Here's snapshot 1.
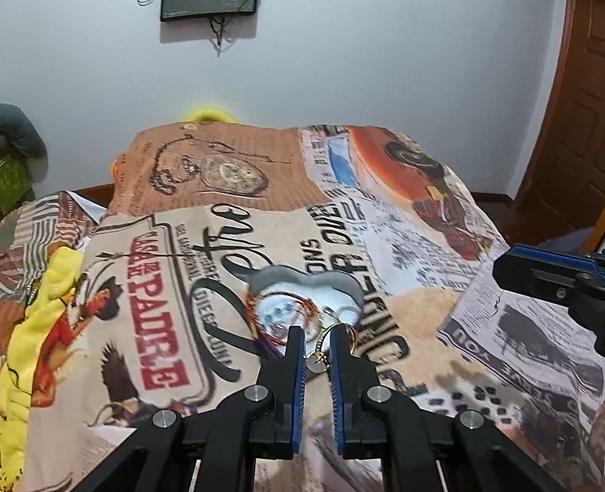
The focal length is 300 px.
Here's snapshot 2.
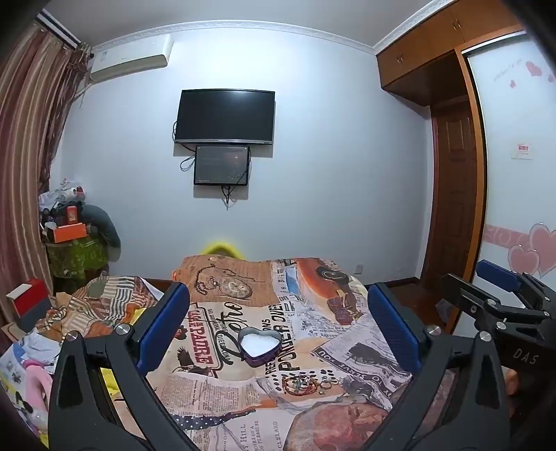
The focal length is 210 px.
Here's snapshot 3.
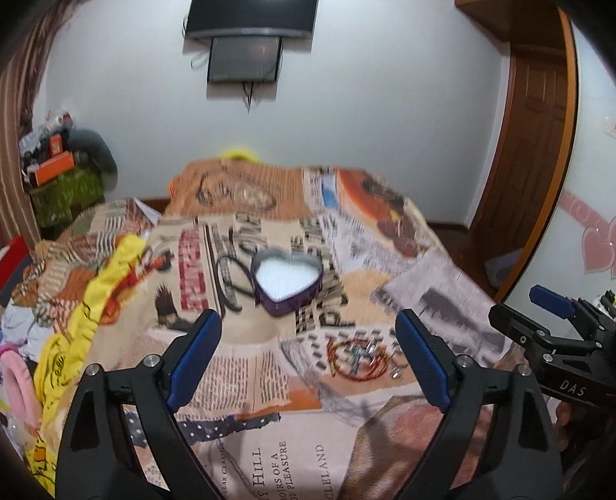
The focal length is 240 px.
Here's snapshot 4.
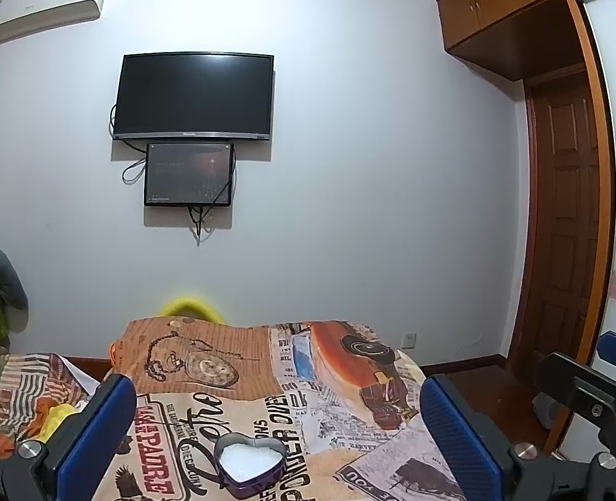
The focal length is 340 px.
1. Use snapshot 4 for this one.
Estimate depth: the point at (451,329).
about 198.2 centimetres
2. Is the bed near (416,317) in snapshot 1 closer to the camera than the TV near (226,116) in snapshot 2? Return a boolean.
true
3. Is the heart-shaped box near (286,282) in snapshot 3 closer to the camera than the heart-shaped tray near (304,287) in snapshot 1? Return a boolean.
false
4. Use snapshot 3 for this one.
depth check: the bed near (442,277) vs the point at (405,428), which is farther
the bed near (442,277)
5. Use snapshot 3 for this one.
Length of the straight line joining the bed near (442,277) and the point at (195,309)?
about 41.7 centimetres
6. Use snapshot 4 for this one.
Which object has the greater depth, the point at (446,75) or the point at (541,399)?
the point at (446,75)
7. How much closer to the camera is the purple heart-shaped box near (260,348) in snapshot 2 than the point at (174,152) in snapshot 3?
80.8 centimetres
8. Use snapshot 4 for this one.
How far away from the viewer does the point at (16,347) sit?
about 128.3 centimetres
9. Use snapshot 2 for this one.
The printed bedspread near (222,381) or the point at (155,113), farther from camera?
the point at (155,113)
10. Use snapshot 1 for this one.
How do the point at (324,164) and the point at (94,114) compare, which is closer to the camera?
the point at (324,164)
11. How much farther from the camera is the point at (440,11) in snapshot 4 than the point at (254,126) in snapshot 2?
27.6 centimetres
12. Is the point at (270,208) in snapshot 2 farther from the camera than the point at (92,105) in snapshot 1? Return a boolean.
true
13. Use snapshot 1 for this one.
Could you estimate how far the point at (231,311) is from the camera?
about 26.7 centimetres
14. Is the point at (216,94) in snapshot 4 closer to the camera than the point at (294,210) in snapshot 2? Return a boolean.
true
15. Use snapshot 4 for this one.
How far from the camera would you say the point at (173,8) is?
about 135.0 centimetres
